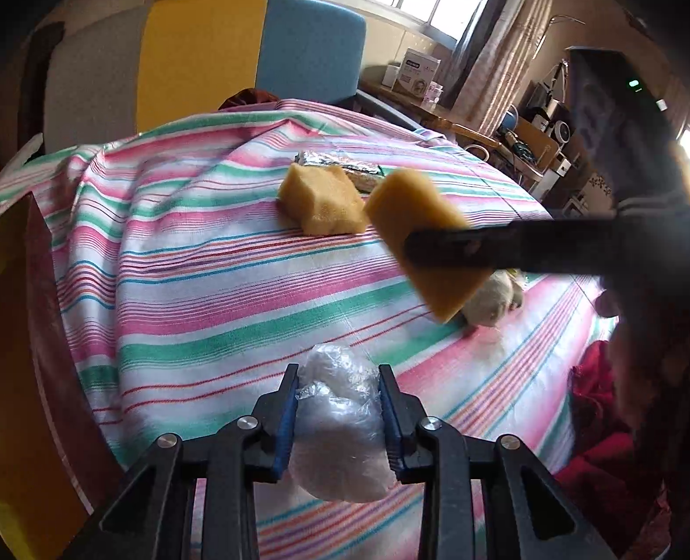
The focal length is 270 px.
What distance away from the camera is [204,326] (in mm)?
139

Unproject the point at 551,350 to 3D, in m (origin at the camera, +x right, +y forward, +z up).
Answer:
(0.218, 0.217, -0.069)

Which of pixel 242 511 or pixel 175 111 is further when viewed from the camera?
pixel 175 111

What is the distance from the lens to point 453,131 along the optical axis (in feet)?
2.839

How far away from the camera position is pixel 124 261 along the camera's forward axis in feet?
0.451

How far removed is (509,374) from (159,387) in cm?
24.0

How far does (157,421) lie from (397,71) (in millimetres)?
1435

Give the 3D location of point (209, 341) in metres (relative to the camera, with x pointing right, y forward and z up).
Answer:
(-0.075, 0.134, -0.033)

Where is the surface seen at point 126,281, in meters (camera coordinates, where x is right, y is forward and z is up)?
(-0.136, 0.128, 0.002)

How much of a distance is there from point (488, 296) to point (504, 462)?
0.154 meters

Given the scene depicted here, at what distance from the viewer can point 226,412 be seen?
4.39 inches

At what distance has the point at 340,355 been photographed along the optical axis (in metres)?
0.109

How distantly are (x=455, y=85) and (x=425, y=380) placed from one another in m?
1.694

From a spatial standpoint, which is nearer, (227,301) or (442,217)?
(442,217)

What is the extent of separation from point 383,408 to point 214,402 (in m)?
0.083

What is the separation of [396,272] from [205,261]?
147 mm

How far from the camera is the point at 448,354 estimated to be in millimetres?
178

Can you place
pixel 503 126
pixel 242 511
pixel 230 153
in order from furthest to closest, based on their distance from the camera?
pixel 503 126 → pixel 230 153 → pixel 242 511

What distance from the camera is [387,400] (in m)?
0.088

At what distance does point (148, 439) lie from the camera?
0.080 meters

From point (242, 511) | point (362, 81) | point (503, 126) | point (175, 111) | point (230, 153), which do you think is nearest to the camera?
point (242, 511)

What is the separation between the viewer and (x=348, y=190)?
0.758 ft

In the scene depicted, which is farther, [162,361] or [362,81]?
[362,81]
